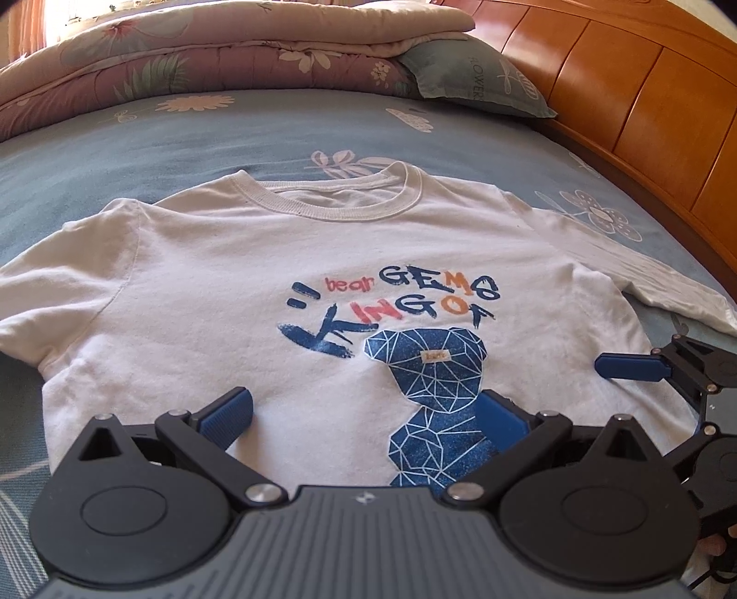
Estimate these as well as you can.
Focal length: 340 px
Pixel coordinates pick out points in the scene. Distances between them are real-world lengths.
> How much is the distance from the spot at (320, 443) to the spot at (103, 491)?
9.7 cm
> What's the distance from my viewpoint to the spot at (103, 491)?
4.8 cm
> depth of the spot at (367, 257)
23.3 cm
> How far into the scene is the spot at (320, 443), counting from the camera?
13.7 cm
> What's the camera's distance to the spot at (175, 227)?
22.0 cm
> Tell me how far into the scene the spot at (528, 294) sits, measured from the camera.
23.6 cm
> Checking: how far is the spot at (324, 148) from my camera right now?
37.5 cm
